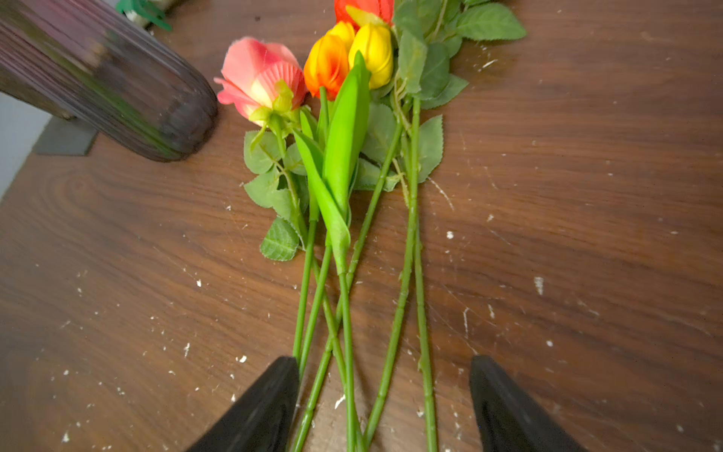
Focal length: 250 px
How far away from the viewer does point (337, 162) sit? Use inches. 7 in
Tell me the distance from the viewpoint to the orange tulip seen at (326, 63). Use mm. 187 mm
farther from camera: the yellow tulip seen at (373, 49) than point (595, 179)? yes
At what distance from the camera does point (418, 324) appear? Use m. 0.16 m
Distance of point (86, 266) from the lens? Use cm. 28 cm
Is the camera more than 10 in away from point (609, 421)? no
